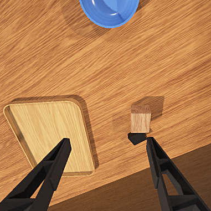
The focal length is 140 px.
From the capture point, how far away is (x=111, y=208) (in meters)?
2.148

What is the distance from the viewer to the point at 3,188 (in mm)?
522

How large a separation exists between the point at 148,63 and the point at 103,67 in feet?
0.284

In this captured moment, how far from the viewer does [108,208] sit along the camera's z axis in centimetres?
215.3

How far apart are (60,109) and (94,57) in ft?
0.464

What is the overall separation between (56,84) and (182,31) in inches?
10.20

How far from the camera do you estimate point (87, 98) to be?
12.28 inches

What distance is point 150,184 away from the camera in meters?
1.790

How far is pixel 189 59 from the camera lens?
9.47 inches

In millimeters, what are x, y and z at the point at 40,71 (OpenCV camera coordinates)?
(-125, -69, 291)

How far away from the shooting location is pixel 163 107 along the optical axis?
0.302 meters

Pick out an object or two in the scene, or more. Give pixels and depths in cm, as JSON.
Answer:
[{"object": "block", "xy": [140, 118], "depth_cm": 28.4}, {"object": "tray", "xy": [49, 129], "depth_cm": 36.5}]

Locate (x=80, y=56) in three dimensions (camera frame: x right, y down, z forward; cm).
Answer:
(-4.5, -9.4, 26.4)

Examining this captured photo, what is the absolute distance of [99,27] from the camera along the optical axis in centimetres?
23.4
